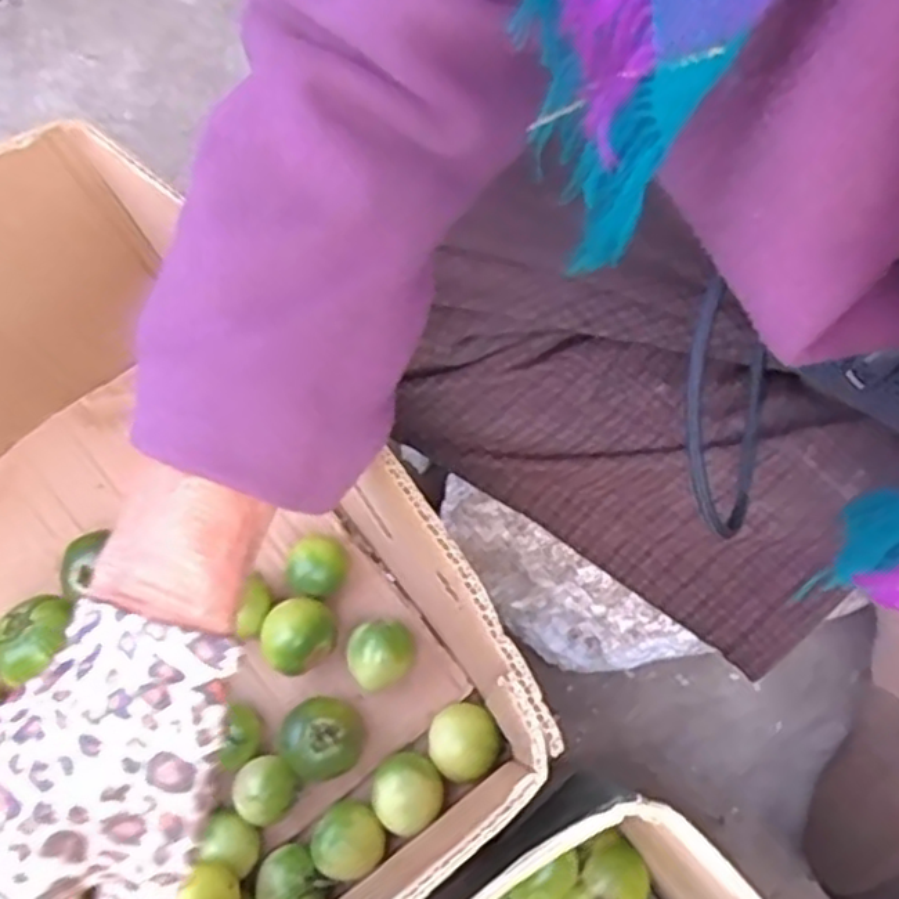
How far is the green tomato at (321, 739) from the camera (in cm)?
47.3
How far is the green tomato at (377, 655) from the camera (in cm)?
49.0
